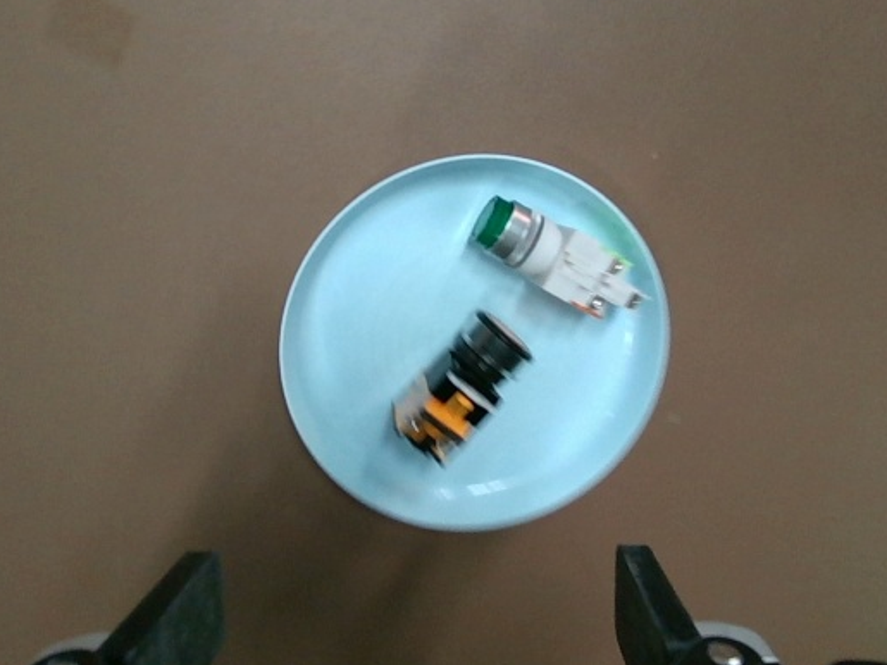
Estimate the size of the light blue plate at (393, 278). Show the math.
Real size: about 18.5 cm
Edges: (336, 481), (612, 204)
Size in pixels = sqrt((612 - 336)^2 + (481 - 204)^2) = 391 px
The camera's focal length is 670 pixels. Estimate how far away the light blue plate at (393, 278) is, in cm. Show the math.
Distance = focal length * real size / size in pixels = 670 * 18.5 / 391 = 31.7 cm
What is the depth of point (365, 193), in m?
0.289
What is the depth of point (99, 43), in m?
0.272
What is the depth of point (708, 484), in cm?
37.5
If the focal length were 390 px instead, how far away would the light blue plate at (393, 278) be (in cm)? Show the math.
Distance = focal length * real size / size in pixels = 390 * 18.5 / 391 = 18.5 cm
